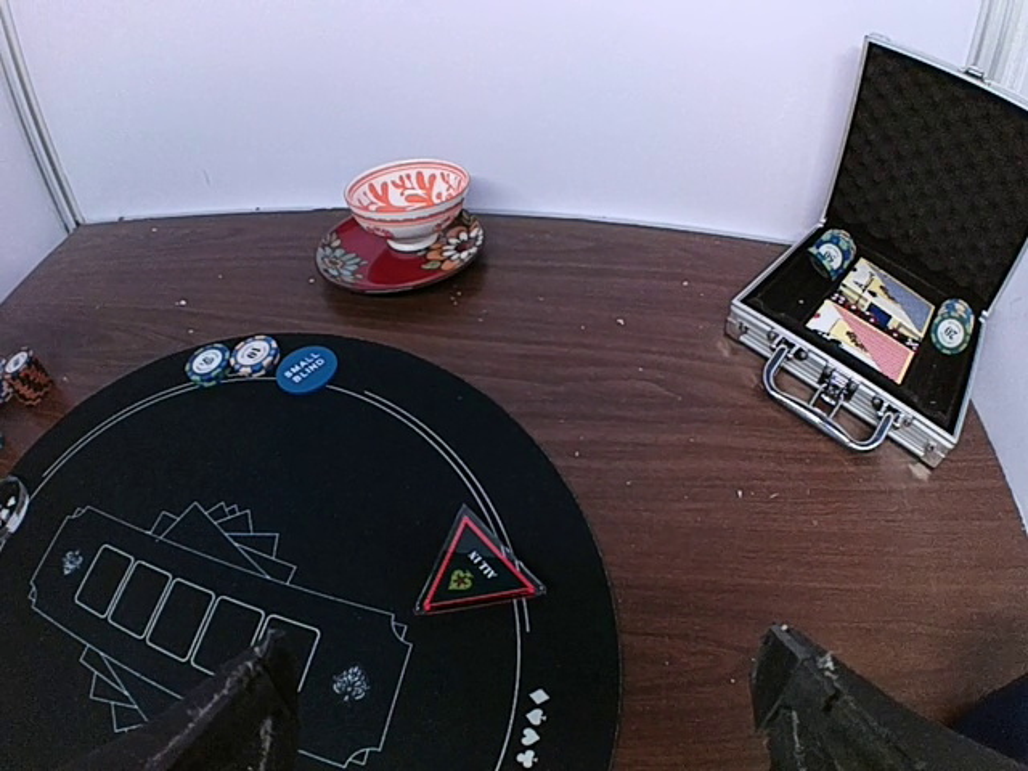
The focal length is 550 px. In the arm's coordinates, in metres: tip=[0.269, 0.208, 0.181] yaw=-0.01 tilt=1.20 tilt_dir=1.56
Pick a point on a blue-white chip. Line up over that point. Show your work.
Blue-white chip: at (305, 370)
Spot straight below the gripper: (535, 756)
Gap right in the picture ≈ -0.165 m
Gap up in the picture ≈ 0.251 m
Picture right, in the arm's axes = (cos(yaw), sin(yaw)) = (cos(-0.01), sin(-0.01)) = (1.000, -0.010)
Picture up, in the arm's axes = (-sin(yaw), cos(yaw)) = (0.010, 1.000)
Move = gap right * picture right + gap up * picture up = -0.165 * (1.000, -0.010) + 0.251 * (0.010, 1.000) = (-0.162, 0.253) m
New position = tip + move = (0.269, 0.208) + (-0.162, 0.253) = (0.107, 0.461) m
Length of the move = sqrt((-0.162)^2 + 0.253^2) = 0.300 m
Already lined up (within 0.02 m)? 0.300 >= 0.02, so no
